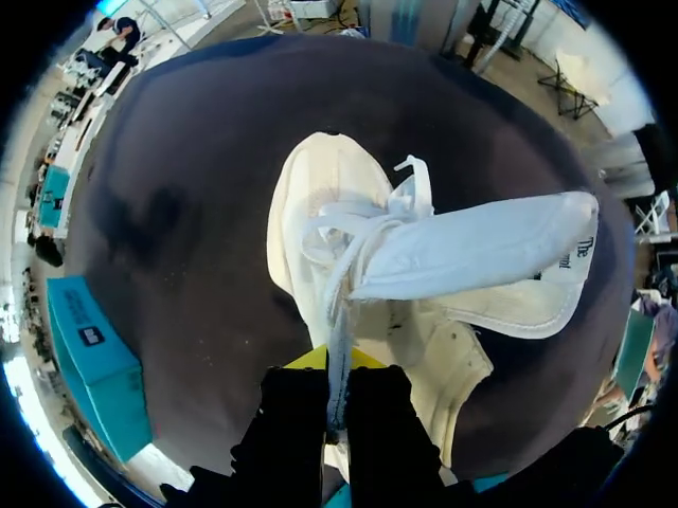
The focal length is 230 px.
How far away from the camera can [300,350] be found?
0.227 meters

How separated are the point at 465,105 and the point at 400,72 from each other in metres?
0.099

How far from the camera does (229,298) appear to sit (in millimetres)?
236

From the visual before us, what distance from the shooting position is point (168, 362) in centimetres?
24.9

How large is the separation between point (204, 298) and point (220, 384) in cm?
12.1

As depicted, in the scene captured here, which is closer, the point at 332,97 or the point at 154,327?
the point at 332,97

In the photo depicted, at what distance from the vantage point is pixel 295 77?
0.234 meters

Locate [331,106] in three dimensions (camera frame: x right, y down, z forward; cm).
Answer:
(-0.7, -18.6, 22.7)

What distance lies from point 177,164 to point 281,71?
20.8 cm

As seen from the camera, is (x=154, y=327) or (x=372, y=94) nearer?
(x=372, y=94)

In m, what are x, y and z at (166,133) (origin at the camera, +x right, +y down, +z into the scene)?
(-0.295, -0.218, 0.258)

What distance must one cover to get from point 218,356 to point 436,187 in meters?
0.327

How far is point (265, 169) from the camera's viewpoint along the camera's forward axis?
23.4cm

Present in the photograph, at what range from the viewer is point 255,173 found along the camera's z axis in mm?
235

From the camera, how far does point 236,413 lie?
0.236 meters

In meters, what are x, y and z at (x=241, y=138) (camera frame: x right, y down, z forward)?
(-0.124, -0.156, 0.239)

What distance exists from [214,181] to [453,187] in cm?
28.4

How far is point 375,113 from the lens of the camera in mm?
222

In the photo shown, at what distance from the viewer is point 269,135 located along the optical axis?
0.769 ft

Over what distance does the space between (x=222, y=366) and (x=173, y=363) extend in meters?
0.108
